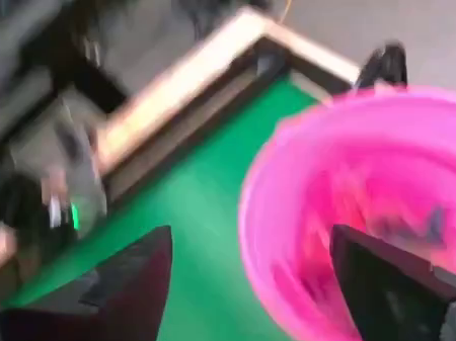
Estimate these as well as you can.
Q: left or right of the jaws: the pink bucket seen at <402, 202>
Answer in a sentence.
A: In this image, the pink bucket seen at <402, 202> sits on the gripper's right.
Q: What's the approach distance from the fingertips to the pink bucket seen at <402, 202>? Answer in a sentence.
A: The along-axis distance from the fingertips to the pink bucket seen at <402, 202> works out to 11.9 cm.
